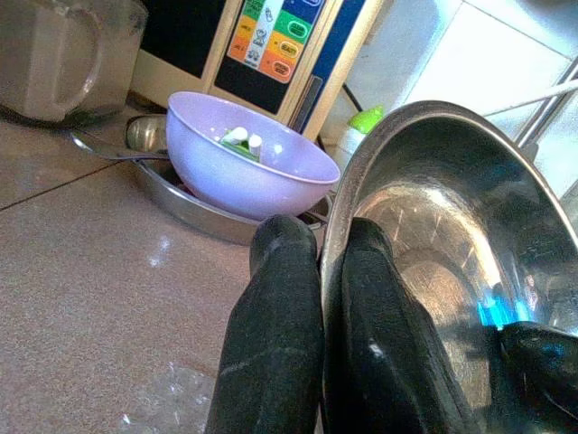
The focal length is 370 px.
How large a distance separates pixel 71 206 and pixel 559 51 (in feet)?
1.92

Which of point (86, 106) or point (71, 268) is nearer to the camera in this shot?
point (71, 268)

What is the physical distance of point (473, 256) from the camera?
0.17 metres

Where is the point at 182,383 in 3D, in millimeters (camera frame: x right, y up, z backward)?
(-45, -71, -152)

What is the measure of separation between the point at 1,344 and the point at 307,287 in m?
0.13

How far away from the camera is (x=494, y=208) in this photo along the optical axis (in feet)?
0.57

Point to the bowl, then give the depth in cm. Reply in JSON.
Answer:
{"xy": [451, 235], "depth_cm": 16.8}

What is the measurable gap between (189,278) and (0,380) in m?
0.10

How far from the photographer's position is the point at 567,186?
0.53 meters

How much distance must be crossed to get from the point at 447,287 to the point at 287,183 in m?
0.12

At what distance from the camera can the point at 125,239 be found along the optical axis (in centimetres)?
21.4

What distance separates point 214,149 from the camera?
22.4cm

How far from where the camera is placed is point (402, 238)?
14.9 centimetres

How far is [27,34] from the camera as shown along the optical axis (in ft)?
0.77

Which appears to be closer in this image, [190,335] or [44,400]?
[44,400]

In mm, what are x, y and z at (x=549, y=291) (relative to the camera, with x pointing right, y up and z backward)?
(124, -36, -172)

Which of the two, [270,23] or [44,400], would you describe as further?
[270,23]

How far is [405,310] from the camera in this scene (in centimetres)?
6.3
